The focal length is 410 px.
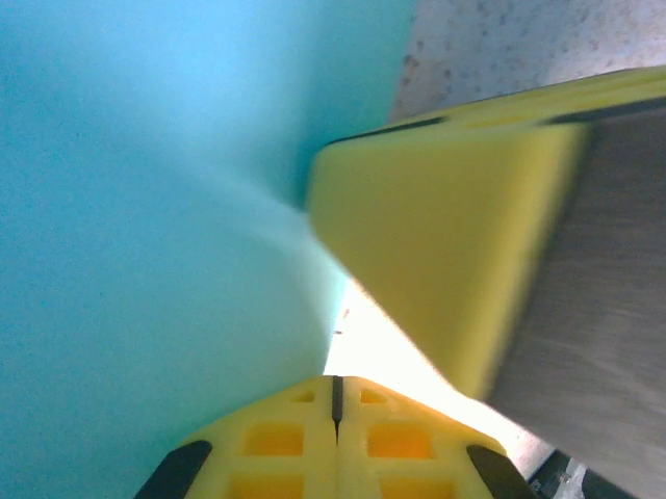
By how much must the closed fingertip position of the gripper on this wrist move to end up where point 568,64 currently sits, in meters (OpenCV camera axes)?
(0.079, -0.097, 0.043)

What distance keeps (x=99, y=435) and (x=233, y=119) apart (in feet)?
0.188

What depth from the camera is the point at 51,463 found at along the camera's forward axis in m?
0.064

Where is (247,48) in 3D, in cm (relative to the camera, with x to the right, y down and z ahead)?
(-1.3, -3.1, 6.2)

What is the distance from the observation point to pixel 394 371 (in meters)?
0.129

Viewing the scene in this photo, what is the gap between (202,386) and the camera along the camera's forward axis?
76 millimetres

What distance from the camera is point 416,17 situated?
0.277 feet

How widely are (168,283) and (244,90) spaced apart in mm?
33

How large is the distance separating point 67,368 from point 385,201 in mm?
53

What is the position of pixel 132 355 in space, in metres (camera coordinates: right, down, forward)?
(-0.033, 0.017, 0.066)

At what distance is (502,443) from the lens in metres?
0.249

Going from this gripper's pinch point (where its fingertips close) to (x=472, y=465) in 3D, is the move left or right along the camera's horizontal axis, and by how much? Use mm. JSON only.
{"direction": "right", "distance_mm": 19}

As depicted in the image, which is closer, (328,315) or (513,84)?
(328,315)

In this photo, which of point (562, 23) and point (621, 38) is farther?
point (621, 38)

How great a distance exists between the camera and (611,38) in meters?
0.152

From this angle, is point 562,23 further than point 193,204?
Yes

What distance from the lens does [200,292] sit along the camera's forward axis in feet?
0.232

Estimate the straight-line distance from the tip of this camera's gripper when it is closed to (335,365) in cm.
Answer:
1.5

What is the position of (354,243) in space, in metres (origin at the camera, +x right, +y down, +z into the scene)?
(0.003, -0.001, 0.061)

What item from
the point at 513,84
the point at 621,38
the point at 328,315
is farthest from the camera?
the point at 621,38

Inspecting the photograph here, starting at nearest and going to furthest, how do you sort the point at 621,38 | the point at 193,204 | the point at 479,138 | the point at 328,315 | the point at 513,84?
the point at 479,138
the point at 193,204
the point at 328,315
the point at 513,84
the point at 621,38

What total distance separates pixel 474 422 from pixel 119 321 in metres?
0.187

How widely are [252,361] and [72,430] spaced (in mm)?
32

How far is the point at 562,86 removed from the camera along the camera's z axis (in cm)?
8.2

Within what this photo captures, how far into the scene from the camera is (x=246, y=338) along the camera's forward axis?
8.0 cm

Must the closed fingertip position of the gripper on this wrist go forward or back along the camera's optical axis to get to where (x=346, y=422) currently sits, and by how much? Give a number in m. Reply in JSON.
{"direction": "back", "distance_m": 0.025}

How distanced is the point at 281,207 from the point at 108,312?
0.034 metres
